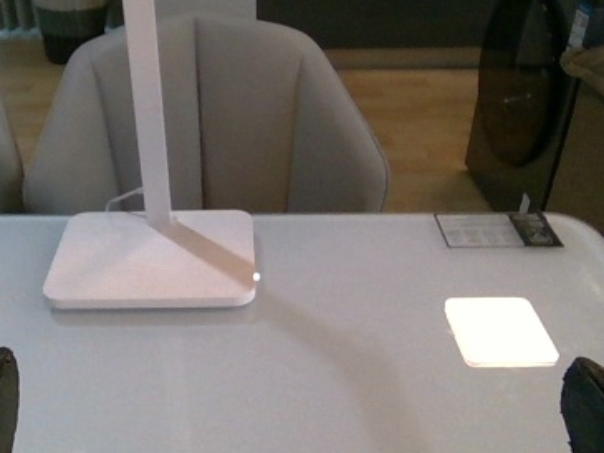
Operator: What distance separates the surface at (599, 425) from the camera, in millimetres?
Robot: about 95 millimetres
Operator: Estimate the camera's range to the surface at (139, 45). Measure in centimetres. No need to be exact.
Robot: about 63 centimetres
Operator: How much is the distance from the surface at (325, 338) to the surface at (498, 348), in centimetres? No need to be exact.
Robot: about 17 centimetres
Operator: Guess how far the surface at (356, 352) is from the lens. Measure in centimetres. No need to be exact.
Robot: about 64 centimetres
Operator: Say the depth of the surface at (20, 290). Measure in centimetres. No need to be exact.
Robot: about 69 centimetres
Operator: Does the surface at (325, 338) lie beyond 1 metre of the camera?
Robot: no
